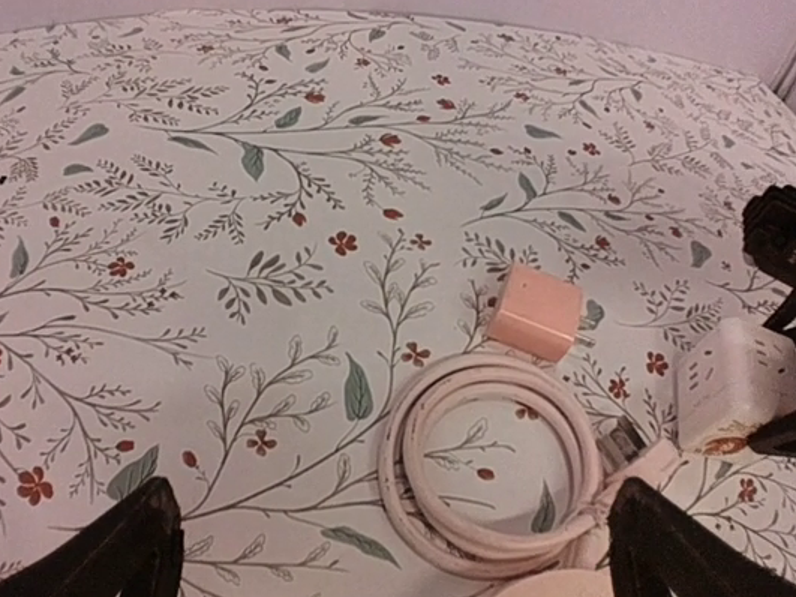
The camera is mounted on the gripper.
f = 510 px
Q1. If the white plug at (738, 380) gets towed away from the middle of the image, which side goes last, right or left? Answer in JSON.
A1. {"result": "left"}

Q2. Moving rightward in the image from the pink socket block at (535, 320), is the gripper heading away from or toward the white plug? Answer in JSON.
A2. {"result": "toward"}

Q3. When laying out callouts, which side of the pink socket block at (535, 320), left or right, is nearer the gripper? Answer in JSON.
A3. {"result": "left"}

